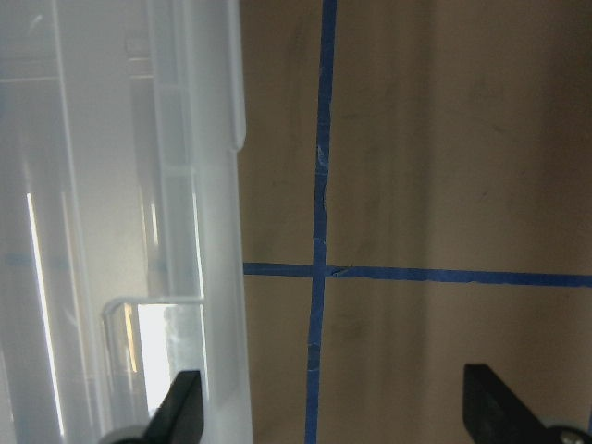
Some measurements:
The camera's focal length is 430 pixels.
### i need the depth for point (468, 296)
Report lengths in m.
0.339

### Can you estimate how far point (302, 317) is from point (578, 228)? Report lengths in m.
0.225

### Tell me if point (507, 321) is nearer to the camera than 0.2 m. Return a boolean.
False

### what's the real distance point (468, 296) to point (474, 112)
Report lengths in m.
0.142

